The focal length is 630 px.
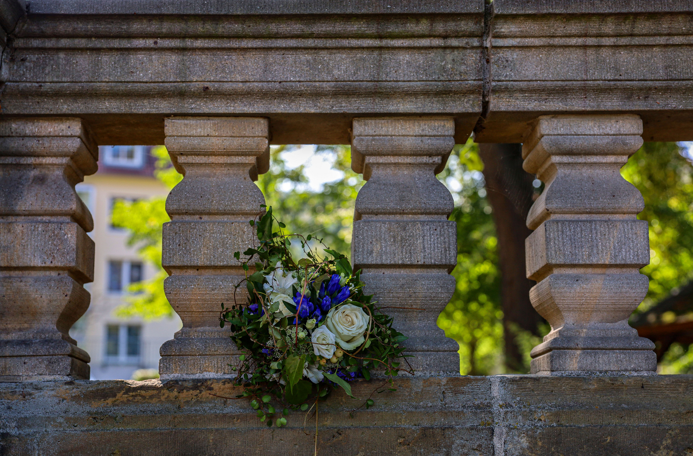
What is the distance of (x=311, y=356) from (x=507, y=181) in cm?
410

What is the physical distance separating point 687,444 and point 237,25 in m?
2.64

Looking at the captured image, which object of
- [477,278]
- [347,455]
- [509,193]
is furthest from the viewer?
[477,278]

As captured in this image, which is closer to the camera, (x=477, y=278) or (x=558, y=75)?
(x=558, y=75)

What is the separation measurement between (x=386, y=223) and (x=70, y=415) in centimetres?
156

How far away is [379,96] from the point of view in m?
2.90

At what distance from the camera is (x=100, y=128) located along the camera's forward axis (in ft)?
10.0

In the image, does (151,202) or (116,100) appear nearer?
(116,100)

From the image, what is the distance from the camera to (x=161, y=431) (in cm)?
258

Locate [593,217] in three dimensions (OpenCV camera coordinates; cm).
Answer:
(112, -5, 284)

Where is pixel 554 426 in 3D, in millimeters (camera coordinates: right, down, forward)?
(859, 819, 2598)

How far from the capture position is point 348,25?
2885mm

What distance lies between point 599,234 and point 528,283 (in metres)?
5.40

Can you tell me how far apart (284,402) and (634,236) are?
1.69 meters

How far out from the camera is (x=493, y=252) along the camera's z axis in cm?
1047

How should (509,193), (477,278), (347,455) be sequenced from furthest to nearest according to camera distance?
(477,278) > (509,193) > (347,455)

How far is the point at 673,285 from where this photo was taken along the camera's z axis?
11156 mm

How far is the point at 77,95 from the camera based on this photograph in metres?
2.87

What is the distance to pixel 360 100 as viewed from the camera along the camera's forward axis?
2900 millimetres

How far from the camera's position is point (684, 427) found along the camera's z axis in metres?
2.59

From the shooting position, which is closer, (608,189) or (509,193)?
(608,189)

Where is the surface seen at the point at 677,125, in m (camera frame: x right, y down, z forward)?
(1.62, -0.50, 3.07)

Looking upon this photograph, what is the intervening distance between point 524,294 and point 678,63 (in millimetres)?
5376
